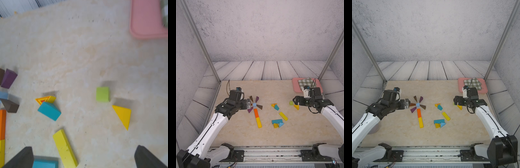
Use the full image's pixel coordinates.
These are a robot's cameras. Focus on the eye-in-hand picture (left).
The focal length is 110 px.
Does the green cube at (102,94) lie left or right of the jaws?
Right
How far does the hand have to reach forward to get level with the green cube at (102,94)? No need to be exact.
15 cm
